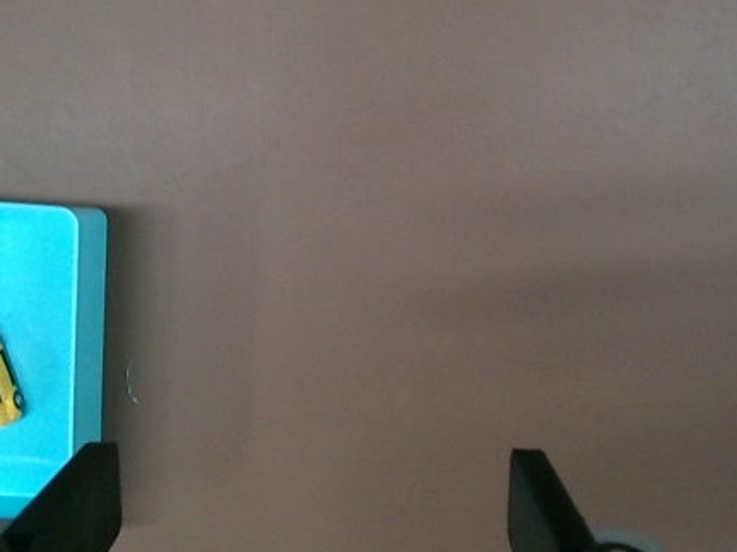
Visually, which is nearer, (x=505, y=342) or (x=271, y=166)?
(x=271, y=166)

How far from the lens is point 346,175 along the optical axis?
25.31 inches

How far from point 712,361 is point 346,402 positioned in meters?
0.382

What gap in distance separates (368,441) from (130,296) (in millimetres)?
280

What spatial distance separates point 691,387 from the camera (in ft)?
2.297

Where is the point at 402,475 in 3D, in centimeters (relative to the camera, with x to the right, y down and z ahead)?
(3.5, 20.6, 69.8)

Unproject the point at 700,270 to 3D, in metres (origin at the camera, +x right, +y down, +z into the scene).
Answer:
(0.338, -0.006, 0.679)

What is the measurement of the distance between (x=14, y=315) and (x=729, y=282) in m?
0.721

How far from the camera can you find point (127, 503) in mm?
687

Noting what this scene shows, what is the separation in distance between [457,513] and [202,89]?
503mm

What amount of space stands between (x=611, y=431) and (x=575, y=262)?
0.184 m

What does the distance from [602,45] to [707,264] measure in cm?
24.6

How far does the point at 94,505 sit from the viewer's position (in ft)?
0.453

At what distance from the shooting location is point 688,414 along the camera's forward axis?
2.313ft

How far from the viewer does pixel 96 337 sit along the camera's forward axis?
24.77 inches

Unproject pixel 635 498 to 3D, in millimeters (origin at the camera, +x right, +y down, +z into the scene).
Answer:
(282, 234, 717)

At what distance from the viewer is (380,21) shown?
0.620 m

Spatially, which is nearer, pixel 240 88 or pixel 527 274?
pixel 240 88

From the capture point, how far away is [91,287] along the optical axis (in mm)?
594

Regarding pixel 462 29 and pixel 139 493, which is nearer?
pixel 462 29

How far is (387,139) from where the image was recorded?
0.639 meters
